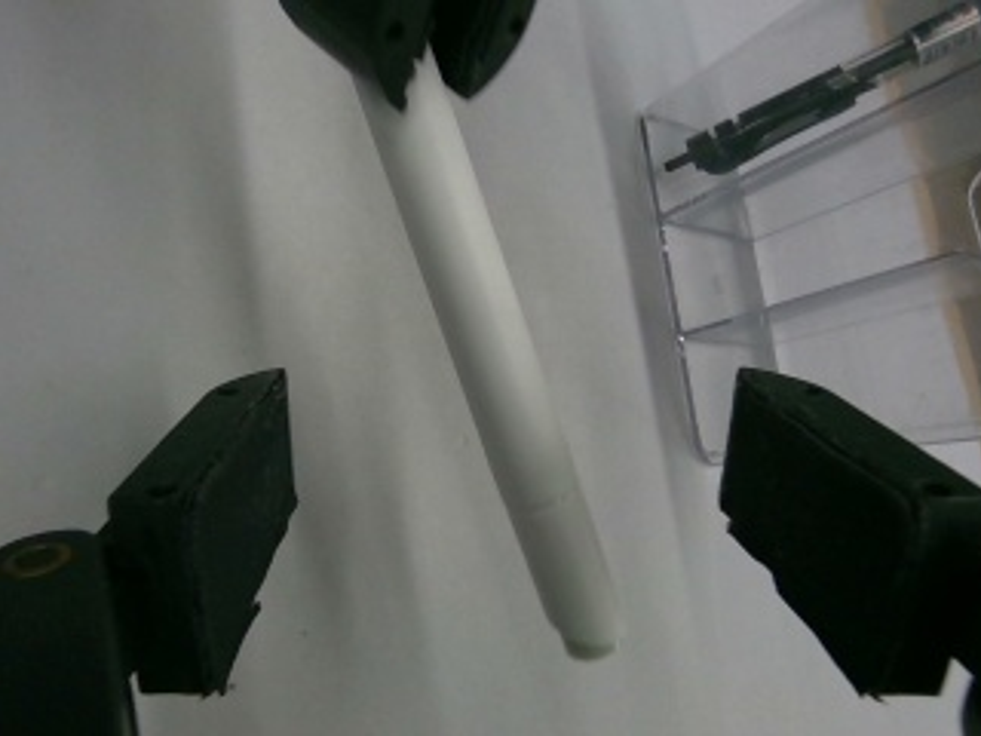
Give an estimate of the overall length of the slim white plastic marker barrel. Tell me briefly.
Answer:
Around 0.088 m, longest side.
Ignore everything else; how wide is the slim white plastic marker barrel? Tell me briefly.
Answer:
0.012 m or so.
